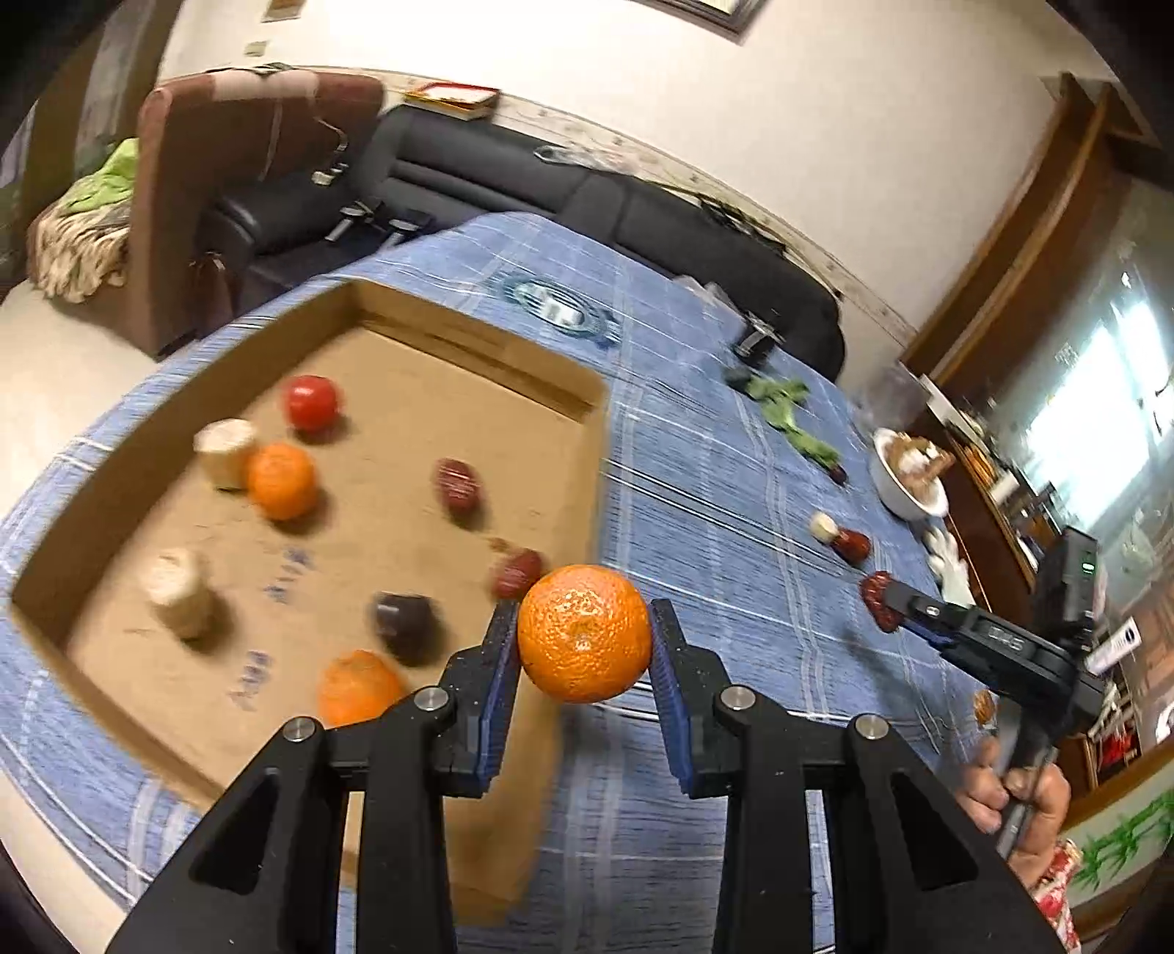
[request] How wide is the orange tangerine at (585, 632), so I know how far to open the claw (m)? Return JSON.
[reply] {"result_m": 0.033}
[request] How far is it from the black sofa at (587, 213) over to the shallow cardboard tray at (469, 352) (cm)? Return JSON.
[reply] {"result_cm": 116.7}
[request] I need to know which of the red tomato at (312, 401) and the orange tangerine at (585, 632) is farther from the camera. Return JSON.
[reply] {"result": "red tomato"}
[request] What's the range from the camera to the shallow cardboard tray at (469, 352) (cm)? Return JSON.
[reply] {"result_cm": 29.9}
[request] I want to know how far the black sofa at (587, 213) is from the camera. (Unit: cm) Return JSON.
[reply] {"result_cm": 118.4}
